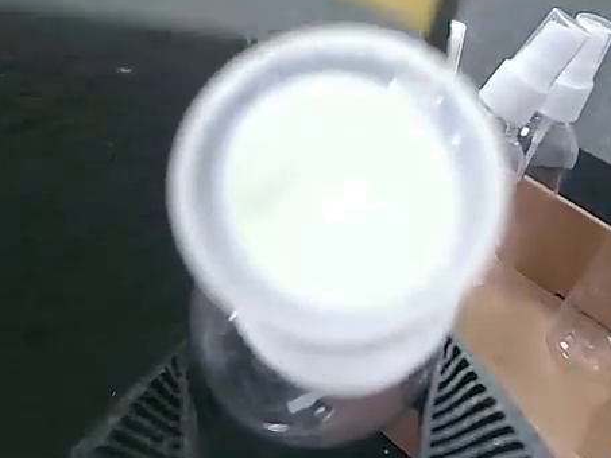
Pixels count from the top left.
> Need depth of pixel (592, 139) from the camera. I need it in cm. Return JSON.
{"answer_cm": 54.4}
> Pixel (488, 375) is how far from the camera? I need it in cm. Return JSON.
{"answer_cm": 10.6}
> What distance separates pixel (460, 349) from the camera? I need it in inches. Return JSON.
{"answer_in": 4.5}
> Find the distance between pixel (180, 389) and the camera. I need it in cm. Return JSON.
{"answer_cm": 11.1}
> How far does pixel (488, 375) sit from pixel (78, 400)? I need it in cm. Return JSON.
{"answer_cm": 17.6}
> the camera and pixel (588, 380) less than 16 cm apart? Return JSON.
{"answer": false}
